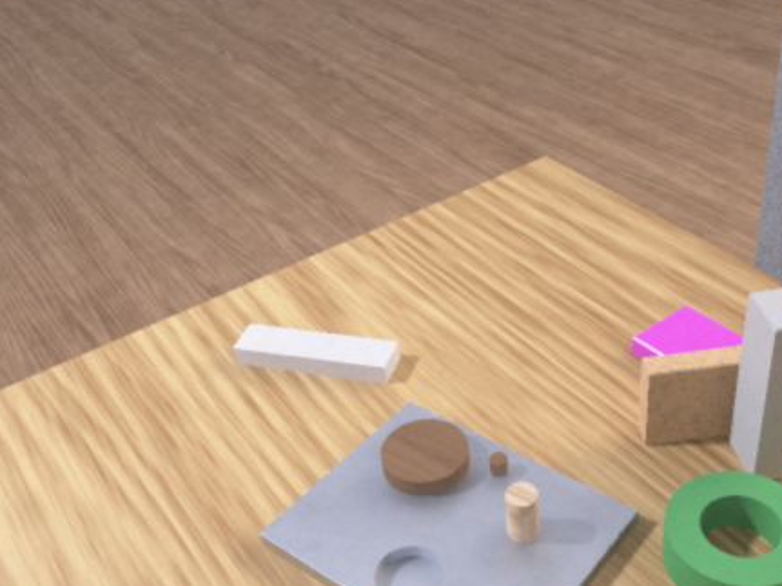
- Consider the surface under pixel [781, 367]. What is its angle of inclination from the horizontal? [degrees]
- 90°
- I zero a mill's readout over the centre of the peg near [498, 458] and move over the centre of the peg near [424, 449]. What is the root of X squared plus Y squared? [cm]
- 3.3 cm
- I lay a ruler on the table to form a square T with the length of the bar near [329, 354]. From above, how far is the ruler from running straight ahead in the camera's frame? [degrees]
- 19°
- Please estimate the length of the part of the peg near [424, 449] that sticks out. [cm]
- 0.9 cm
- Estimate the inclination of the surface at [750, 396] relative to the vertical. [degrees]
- 0°
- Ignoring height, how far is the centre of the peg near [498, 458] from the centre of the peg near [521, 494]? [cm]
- 3.6 cm
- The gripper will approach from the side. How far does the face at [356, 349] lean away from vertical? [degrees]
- 90°
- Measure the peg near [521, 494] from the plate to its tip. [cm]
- 2.2 cm
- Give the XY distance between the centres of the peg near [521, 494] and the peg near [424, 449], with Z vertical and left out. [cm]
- 5.9 cm
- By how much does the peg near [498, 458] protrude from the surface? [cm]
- 0.8 cm
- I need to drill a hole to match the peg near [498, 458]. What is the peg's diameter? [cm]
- 0.8 cm
